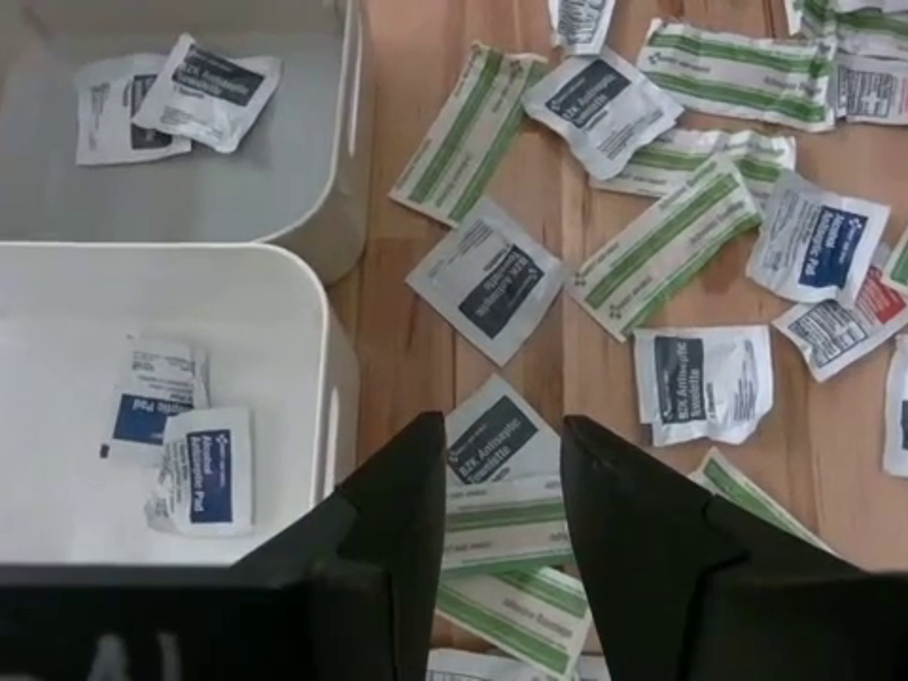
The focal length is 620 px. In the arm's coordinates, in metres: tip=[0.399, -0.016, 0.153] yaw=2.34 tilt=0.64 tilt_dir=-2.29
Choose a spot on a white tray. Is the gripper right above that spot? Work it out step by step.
White tray: at (36, 409)
Going straight down, the gripper lands at: (507, 494)
Gap right in the image ≈ -0.199 m
Gap up in the image ≈ 0.036 m
Image right, in the arm's axes = (cos(yaw), sin(yaw)) = (cos(2.34), sin(2.34)) = (-0.696, 0.718)
Image up, in the arm's axes = (-sin(yaw), cos(yaw)) = (-0.718, -0.696)
Move = gap right · image right + gap up · image up = -0.199 · (-0.696, 0.718) + 0.036 · (-0.718, -0.696) = (0.113, -0.168) m
Goal = tip + move = (0.399, -0.016) + (0.113, -0.168) = (0.512, -0.184) m
Length of the move = √(0.113² + (-0.168)²) = 0.202 m
Lined up (within 0.02 m)? 0.202 ≥ 0.02, so no
